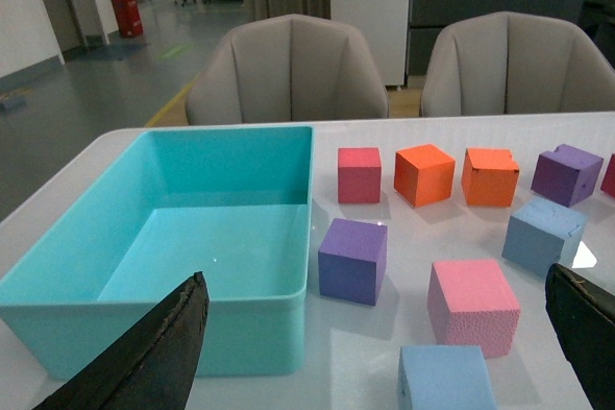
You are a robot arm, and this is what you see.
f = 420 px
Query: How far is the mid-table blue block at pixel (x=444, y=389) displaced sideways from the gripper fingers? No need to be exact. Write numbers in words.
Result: Three inches right
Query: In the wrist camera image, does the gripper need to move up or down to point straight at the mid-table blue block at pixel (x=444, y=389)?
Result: Down
